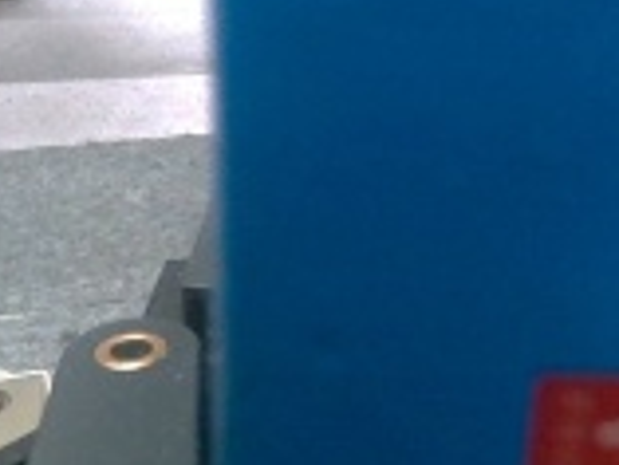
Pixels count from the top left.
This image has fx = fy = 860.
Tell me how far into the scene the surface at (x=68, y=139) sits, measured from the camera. The camera is 1.51 metres from the surface at (x=68, y=139).
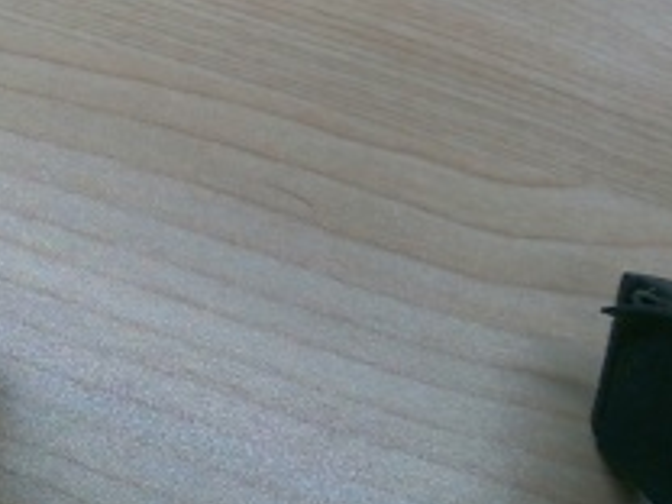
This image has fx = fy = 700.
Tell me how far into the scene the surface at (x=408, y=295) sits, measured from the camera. The camera is 0.11 metres from the surface at (x=408, y=295).
